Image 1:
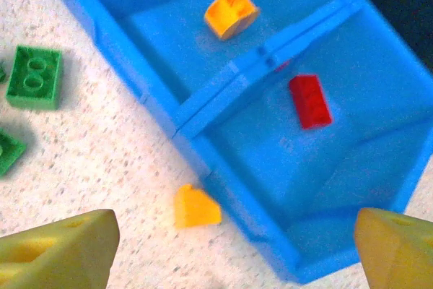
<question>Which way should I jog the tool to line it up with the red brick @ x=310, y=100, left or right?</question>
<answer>Right.</answer>
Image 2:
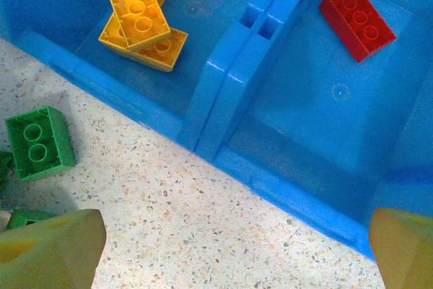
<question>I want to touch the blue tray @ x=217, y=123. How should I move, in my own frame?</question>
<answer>9 mm left / 2 mm up / 67 mm forward.</answer>
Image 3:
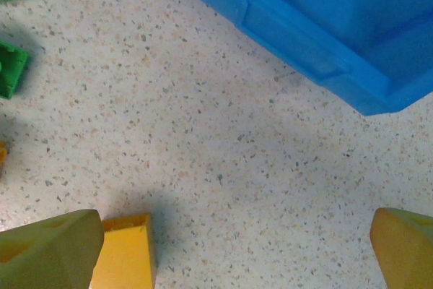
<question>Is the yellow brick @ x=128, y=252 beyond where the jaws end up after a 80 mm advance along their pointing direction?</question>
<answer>No.</answer>
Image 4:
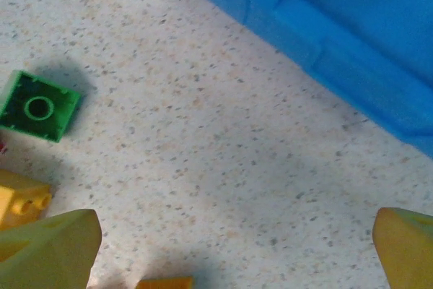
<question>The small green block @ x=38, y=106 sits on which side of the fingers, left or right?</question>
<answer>Left.</answer>
